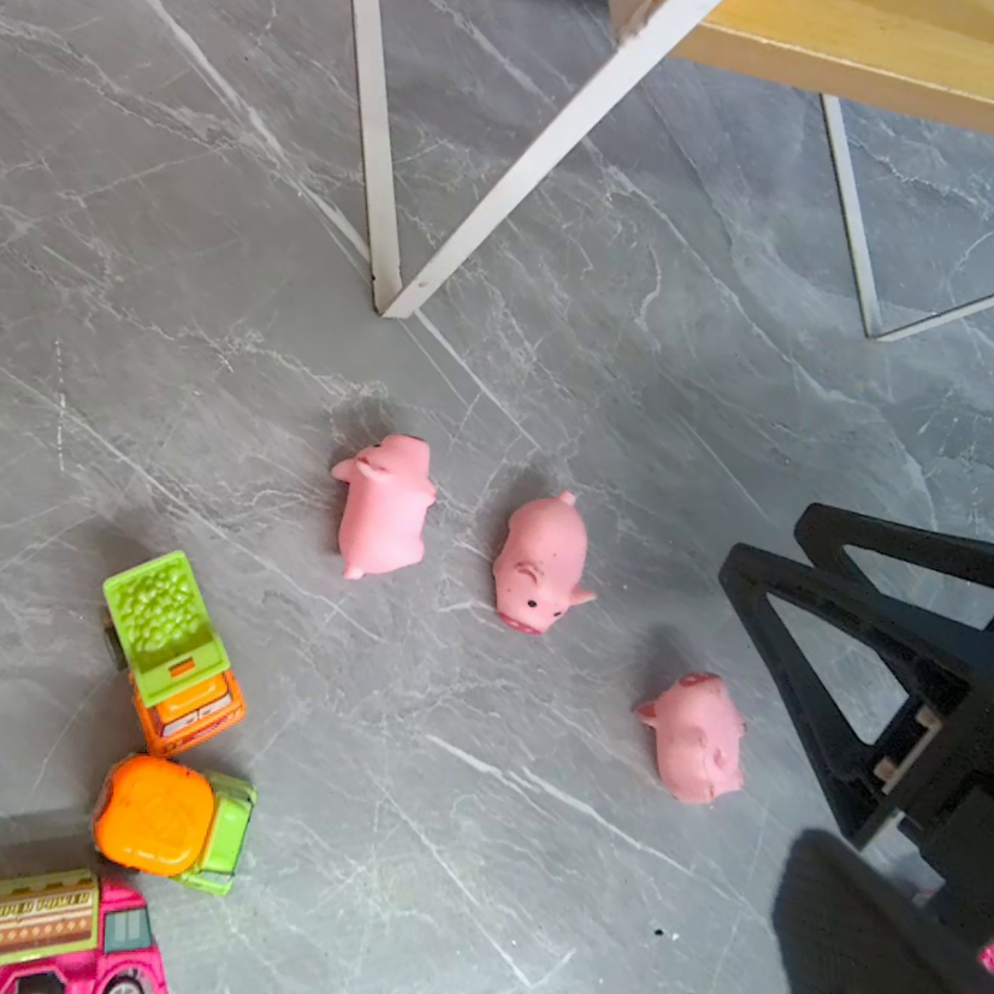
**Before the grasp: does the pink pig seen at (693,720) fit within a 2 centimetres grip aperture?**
no

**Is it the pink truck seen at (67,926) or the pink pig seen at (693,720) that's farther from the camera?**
the pink pig

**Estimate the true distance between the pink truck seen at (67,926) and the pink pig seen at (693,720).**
22 centimetres

